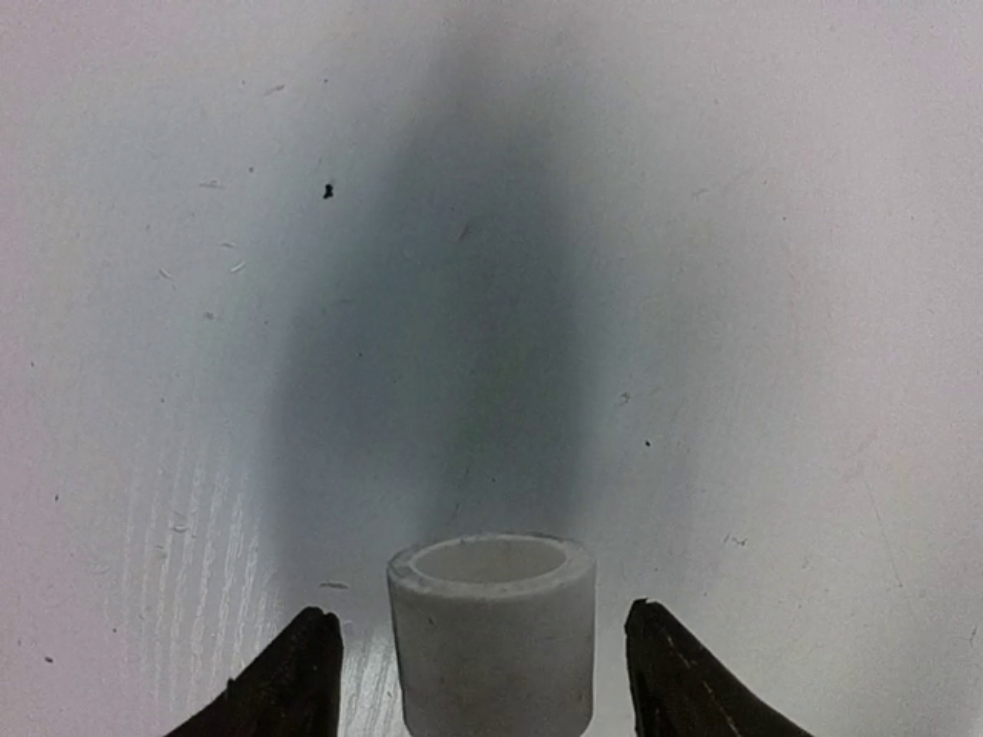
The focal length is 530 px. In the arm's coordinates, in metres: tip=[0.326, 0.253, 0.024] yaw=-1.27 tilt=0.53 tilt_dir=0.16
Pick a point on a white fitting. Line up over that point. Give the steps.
White fitting: at (493, 610)
Where the gripper would land: (492, 633)
Error right in the image ≈ -0.002 m
Error up in the image ≈ 0.016 m
Image right, in the arm's axes = (cos(yaw), sin(yaw)) = (cos(-1.27), sin(-1.27)) = (0.296, -0.955)
Image up, in the arm's axes = (-sin(yaw), cos(yaw)) = (0.955, 0.296)
Move = error right * image right + error up * image up = -0.002 * (0.296, -0.955) + 0.016 * (0.955, 0.296) = (0.015, 0.007) m
Target = tip + move = (0.326, 0.253) + (0.015, 0.007) = (0.341, 0.260) m
Distance to move = sqrt(0.015^2 + 0.007^2) = 0.017 m
Lined up before the move (within 0.02 m)? 0.017 < 0.02, so yes
